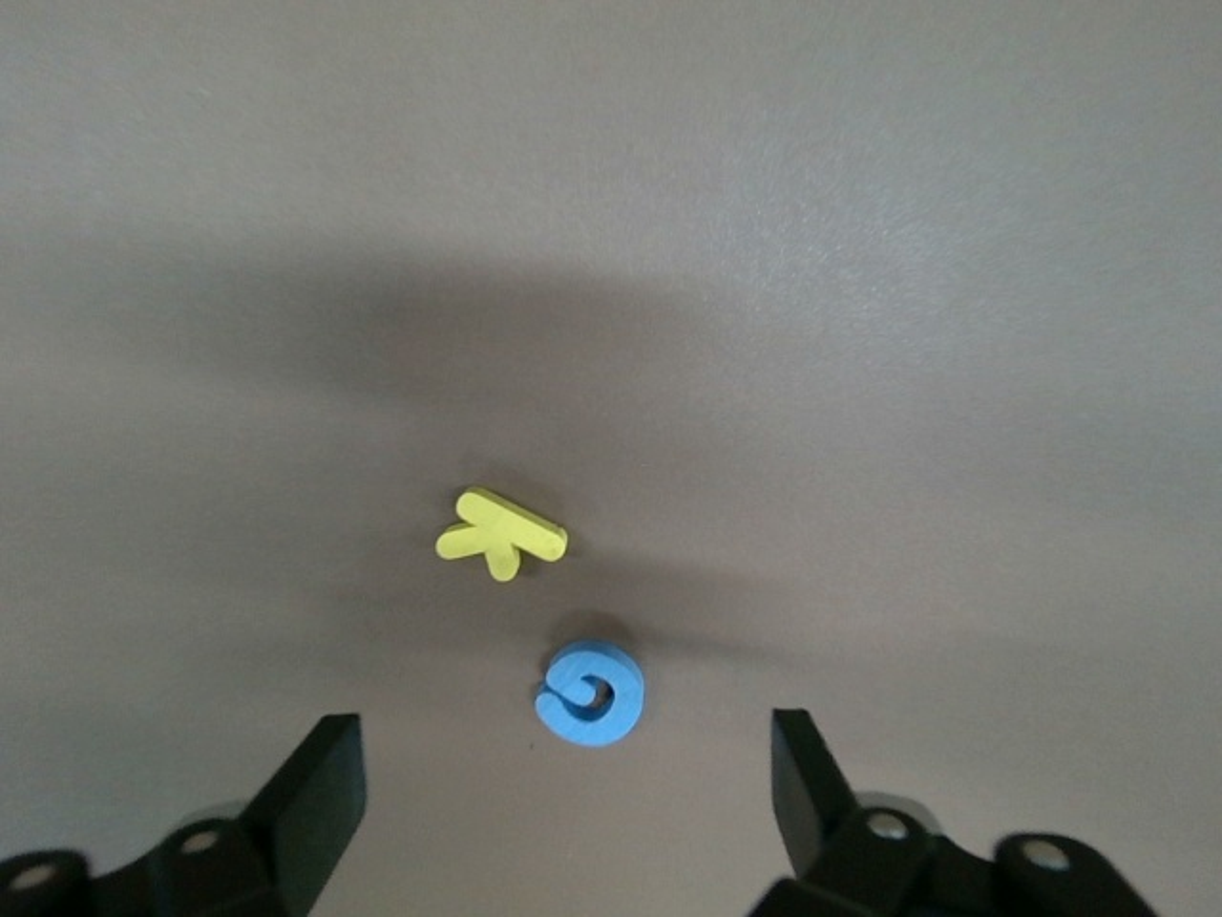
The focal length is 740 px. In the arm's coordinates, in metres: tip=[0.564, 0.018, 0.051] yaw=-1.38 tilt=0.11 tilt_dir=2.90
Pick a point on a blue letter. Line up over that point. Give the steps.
Blue letter: pixel (589, 694)
Where the gripper would land: (586, 615)
Gap right in the picture ≈ 0.001 m
Gap up in the picture ≈ -0.023 m
Picture right, in the arm's axes = (cos(yaw), sin(yaw)) = (cos(-1.38), sin(-1.38)) = (0.190, -0.982)
Picture up, in the arm's axes = (-sin(yaw), cos(yaw)) = (0.982, 0.190)
Move = gap right · picture right + gap up · picture up = 0.001 · (0.190, -0.982) + (-0.023) · (0.982, 0.190) = (-0.022, -0.005) m
Goal = tip + move = (0.564, 0.018) + (-0.022, -0.005) = (0.542, 0.013) m
Distance to move = √((-0.022)² + (-0.005)²) = 0.023 m
Lined up before the move (within 0.02 m)? 0.023 ≥ 0.02, so no
